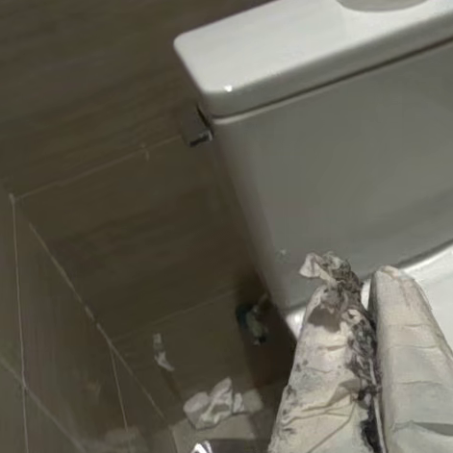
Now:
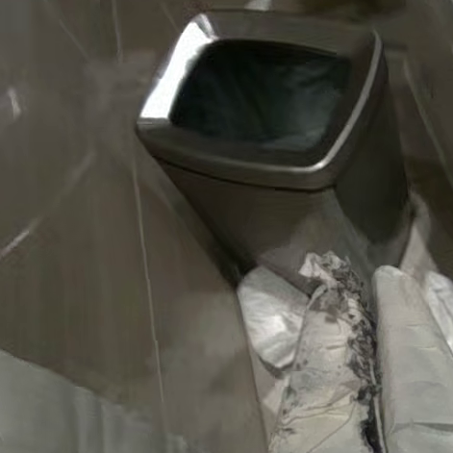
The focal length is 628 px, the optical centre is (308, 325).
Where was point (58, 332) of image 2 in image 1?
out of view
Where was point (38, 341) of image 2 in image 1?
out of view
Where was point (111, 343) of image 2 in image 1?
out of view
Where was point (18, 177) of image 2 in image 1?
out of view
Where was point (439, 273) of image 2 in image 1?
out of view
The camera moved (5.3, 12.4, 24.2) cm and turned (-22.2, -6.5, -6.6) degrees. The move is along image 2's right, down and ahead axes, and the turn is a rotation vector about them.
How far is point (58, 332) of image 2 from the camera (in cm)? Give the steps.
In image 1: out of view, so can't triangulate
Estimated depth ≈ 41.6 cm
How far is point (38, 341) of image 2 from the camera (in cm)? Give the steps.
In image 1: out of view, so can't triangulate
Estimated depth ≈ 39.6 cm
